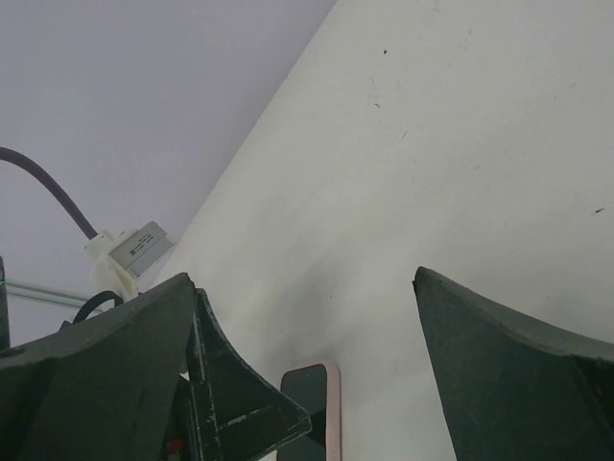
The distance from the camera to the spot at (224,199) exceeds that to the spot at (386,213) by 15.2 inches.
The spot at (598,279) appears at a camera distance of 7.0 inches.
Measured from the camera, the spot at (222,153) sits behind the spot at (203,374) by 21.1 inches.
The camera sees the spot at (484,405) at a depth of 3.6 inches.
